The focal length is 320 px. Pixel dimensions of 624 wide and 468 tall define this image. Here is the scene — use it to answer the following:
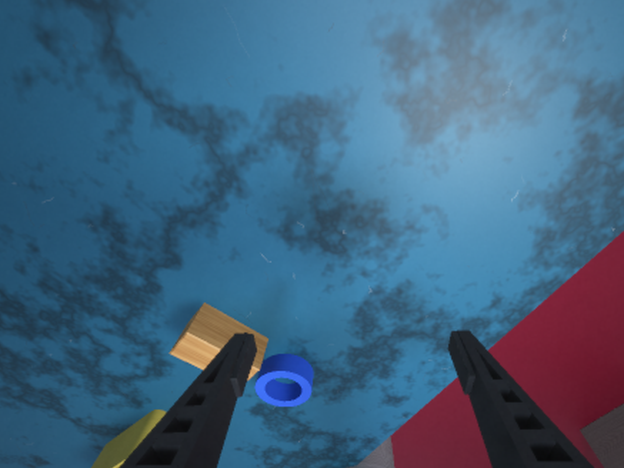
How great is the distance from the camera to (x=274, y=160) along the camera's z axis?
20.1cm

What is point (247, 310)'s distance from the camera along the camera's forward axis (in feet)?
0.833

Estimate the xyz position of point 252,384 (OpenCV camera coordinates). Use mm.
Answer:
(-55, 144, 294)

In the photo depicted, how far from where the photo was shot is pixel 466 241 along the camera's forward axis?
21.0cm

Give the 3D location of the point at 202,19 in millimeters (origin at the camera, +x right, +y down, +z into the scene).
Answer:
(-51, -102, 175)

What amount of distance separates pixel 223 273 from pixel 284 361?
93mm

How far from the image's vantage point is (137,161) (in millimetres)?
210

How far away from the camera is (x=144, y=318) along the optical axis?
0.267m

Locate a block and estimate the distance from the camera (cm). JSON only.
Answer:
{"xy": [213, 337], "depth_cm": 23.3}

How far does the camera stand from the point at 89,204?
226 mm

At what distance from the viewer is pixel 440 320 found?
0.792 feet

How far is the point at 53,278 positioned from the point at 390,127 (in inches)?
10.31

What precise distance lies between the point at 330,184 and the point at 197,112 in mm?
83

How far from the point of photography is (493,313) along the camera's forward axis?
0.234 metres

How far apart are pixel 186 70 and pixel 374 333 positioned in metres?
0.214
